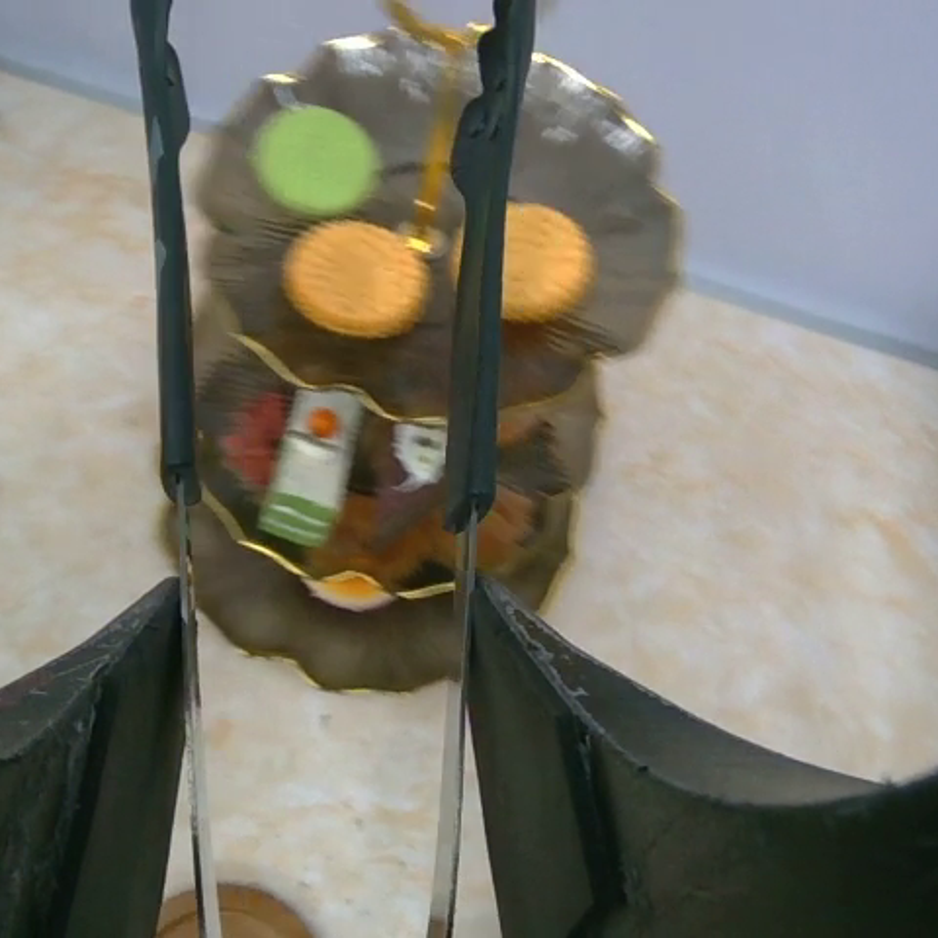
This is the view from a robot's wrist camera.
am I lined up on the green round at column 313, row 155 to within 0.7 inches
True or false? false
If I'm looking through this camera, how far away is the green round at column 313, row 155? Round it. about 12 inches
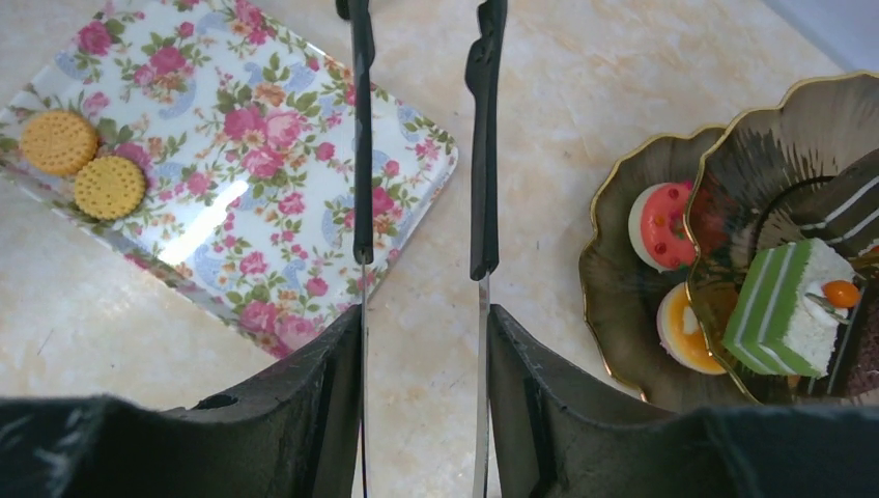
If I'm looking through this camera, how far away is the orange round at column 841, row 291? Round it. about 8 inches
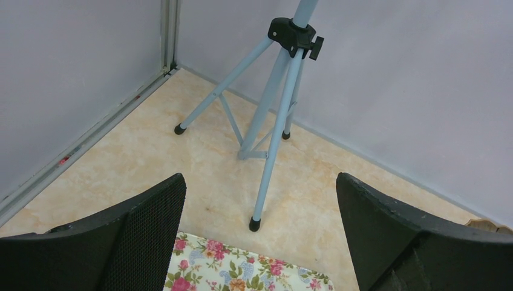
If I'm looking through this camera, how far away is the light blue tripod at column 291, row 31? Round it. about 12 inches
